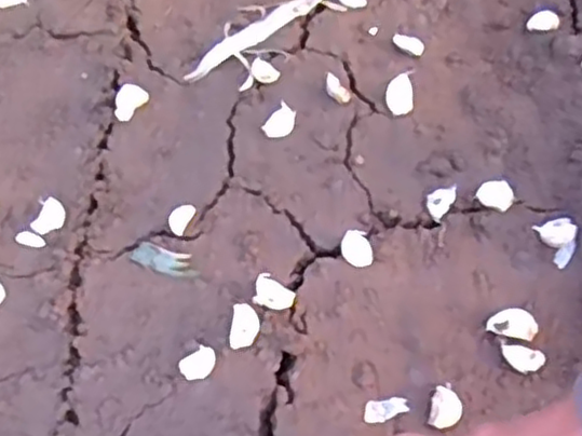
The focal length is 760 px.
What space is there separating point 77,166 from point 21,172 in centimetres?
5.9

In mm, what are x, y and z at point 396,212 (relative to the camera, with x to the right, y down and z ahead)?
(97, -5, 702)

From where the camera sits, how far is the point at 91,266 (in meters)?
0.701

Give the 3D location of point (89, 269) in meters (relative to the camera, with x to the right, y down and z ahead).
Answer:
(-0.185, 0.047, 0.700)

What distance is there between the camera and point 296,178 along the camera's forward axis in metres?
0.723

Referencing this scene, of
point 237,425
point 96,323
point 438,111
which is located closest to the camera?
point 237,425

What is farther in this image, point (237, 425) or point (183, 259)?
point (183, 259)

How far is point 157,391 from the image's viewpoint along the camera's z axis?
0.631 meters

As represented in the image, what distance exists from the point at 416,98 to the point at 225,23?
0.234 metres

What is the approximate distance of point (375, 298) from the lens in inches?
26.07

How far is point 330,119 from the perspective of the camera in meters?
0.761

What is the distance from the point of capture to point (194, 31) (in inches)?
33.76

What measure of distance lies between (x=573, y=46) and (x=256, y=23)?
33.8 cm

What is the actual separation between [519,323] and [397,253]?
120mm

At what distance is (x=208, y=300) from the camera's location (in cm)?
66.3

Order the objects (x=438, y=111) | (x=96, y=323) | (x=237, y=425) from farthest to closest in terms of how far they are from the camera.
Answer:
(x=438, y=111), (x=96, y=323), (x=237, y=425)

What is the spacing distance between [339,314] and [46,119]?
382mm

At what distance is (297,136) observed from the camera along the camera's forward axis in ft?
2.453

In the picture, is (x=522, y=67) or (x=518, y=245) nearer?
(x=518, y=245)

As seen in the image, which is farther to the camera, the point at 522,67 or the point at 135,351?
the point at 522,67

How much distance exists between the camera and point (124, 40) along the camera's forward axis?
846 mm

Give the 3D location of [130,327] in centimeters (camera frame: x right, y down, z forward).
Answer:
(-14.0, 9.5, 66.3)

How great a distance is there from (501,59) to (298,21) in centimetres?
22.5
